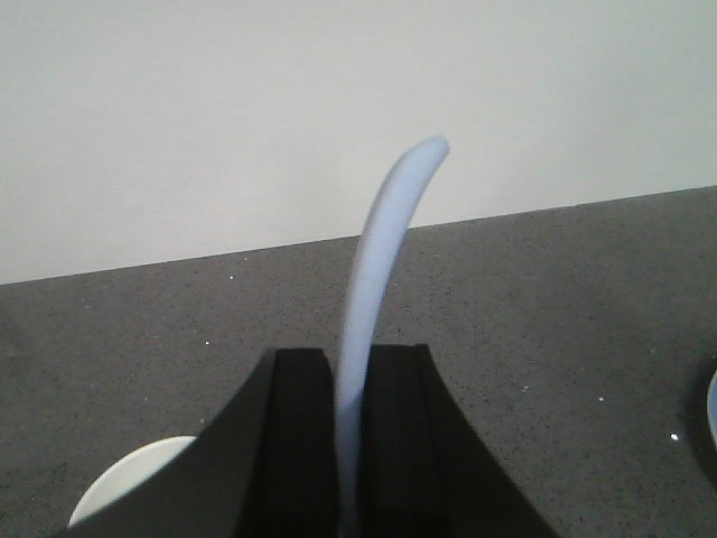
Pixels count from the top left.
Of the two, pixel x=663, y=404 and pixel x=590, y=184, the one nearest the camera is pixel x=663, y=404.
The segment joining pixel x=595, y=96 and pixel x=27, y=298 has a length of 0.69 meters.
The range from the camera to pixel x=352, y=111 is 0.61 meters.
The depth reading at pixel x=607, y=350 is 0.50 meters.
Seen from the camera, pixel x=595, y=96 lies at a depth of 0.63 meters.
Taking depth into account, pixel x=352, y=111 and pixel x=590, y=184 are 0.31 meters apart.
